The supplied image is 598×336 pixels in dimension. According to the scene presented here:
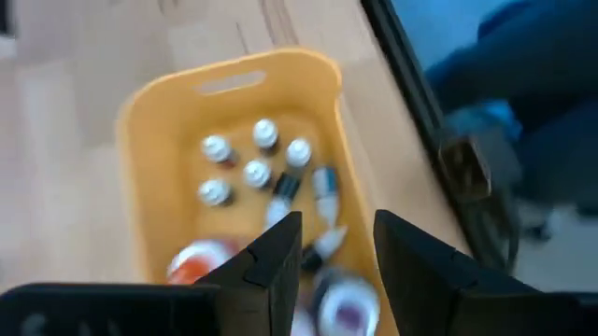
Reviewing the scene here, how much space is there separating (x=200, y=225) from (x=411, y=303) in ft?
0.667

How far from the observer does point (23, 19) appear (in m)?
0.287

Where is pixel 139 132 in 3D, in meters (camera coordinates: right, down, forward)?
(-0.105, -0.025, 0.195)

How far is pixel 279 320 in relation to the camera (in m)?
0.069

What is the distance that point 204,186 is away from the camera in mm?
209

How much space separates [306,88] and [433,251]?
0.179m

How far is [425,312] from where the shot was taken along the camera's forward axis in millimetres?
67

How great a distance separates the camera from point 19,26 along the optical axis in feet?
0.937

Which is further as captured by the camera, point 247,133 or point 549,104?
point 549,104

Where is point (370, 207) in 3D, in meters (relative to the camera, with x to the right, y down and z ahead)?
(0.059, 0.031, 0.259)

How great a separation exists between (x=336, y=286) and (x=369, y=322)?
0.024 meters

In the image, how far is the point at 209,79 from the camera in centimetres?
20.5

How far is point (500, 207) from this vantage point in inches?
8.77

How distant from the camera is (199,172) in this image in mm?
253

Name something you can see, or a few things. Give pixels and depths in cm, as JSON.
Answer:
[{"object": "bin", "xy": [149, 131], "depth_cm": 20.3}]

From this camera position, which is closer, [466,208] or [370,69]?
[466,208]

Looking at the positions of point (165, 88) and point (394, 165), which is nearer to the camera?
point (165, 88)

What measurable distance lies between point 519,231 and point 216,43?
0.974ft
